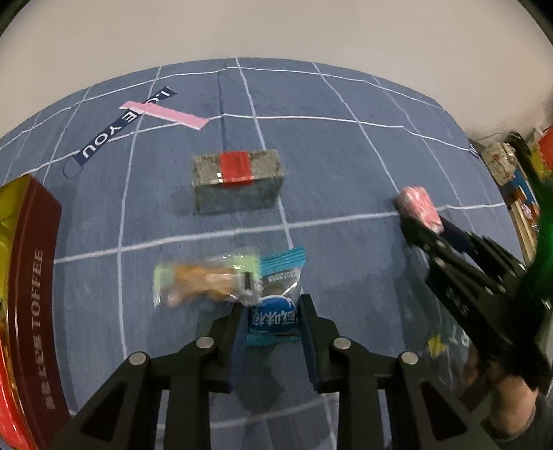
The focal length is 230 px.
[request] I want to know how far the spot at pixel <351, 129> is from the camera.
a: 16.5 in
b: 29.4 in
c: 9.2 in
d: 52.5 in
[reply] c
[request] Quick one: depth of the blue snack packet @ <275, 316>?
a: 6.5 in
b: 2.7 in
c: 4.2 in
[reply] c
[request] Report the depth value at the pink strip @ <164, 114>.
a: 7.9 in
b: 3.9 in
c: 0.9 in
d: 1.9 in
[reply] a
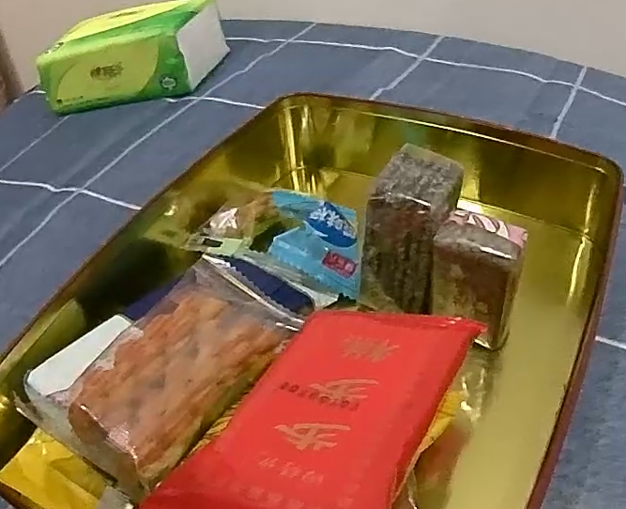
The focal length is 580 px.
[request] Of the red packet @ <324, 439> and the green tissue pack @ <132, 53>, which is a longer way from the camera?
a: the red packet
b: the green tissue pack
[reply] b
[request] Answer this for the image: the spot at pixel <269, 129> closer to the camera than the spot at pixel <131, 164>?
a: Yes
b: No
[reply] a
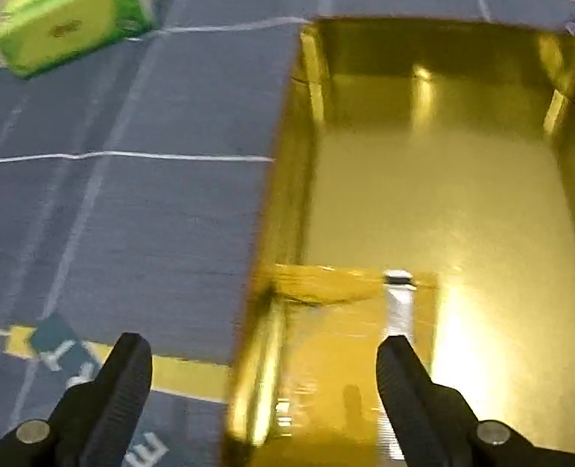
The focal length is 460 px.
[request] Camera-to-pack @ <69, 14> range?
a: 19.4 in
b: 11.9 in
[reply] b
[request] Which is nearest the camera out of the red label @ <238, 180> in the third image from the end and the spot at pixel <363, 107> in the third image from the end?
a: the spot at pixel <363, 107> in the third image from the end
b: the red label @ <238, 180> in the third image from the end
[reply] b
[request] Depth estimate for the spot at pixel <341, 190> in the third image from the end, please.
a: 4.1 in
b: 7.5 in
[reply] b
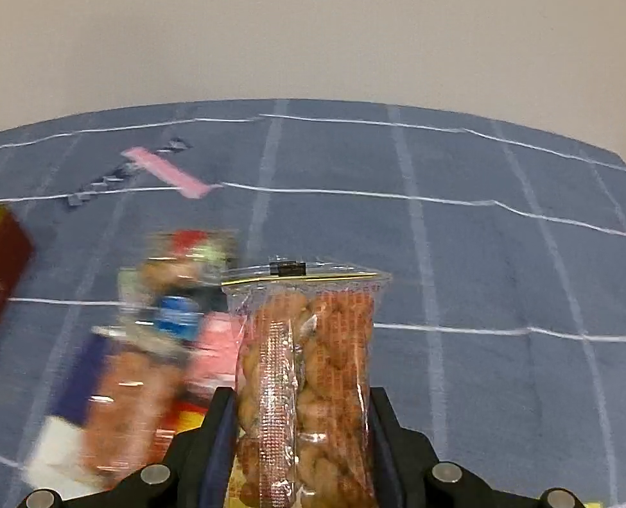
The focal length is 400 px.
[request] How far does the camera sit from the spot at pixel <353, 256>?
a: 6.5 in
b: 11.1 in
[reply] b
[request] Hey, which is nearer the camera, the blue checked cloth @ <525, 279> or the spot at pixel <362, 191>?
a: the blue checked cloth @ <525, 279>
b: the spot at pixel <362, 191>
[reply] a
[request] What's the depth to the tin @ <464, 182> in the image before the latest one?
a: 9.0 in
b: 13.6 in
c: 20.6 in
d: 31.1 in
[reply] a
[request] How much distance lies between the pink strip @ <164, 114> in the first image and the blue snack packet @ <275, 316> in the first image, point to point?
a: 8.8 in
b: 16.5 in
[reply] a
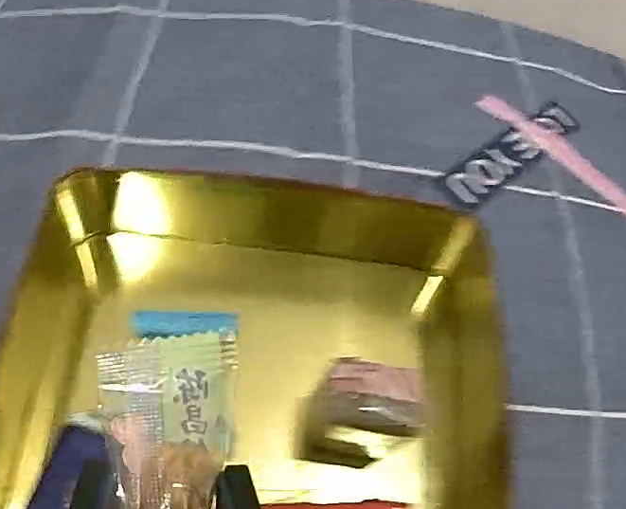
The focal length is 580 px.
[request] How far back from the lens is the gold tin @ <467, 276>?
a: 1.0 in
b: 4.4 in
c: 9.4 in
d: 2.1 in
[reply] c
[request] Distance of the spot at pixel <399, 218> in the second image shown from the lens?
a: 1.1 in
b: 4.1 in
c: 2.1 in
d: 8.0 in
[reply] d
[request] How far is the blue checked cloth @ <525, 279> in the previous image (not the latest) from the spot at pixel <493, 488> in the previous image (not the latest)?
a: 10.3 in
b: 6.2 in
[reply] b
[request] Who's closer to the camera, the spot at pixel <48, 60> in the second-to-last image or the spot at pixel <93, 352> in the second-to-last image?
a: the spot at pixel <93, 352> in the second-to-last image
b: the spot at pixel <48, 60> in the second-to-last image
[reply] a
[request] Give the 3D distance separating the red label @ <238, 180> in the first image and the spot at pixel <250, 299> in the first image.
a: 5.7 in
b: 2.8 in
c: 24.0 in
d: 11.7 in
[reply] b
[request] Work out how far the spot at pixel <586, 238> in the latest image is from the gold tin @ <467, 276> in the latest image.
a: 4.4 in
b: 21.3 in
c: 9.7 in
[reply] a
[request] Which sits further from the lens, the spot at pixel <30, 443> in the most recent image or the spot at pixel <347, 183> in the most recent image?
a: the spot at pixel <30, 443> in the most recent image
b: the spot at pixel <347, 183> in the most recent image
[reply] b
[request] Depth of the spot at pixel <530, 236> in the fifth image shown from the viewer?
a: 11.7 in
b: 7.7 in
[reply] a
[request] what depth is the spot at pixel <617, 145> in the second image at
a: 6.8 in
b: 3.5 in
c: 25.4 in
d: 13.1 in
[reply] d
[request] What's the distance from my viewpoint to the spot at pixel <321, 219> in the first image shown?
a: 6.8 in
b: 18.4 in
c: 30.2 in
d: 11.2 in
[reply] a
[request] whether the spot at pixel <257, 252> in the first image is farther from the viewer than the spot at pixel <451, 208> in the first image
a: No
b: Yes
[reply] a
